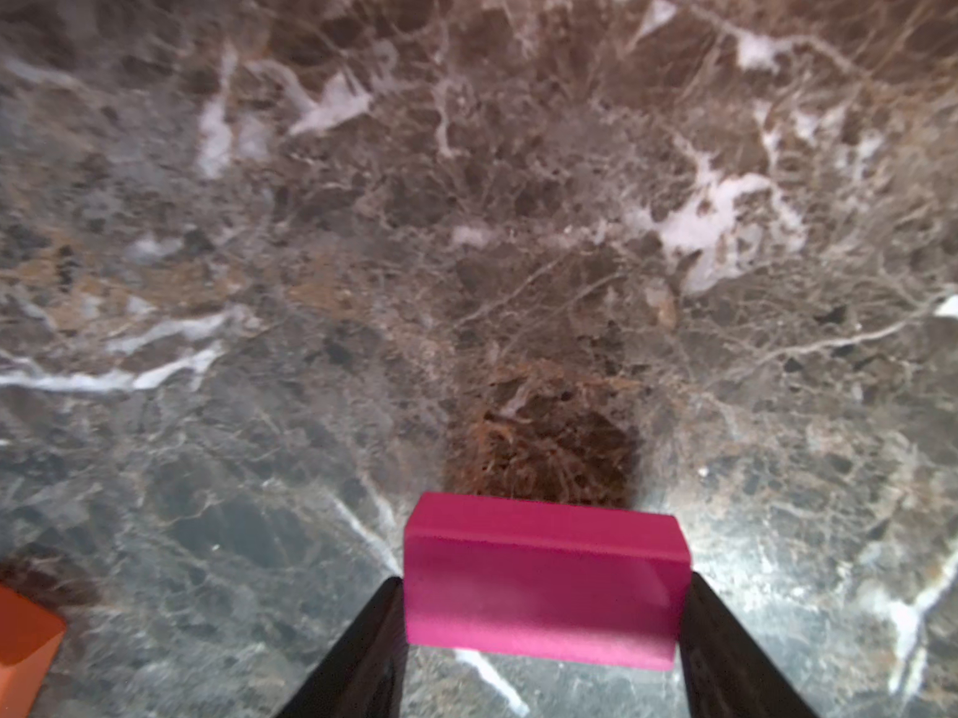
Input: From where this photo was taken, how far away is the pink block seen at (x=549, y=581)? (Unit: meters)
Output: About 0.087 m.
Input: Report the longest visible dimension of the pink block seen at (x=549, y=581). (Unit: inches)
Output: About 2.3 in.
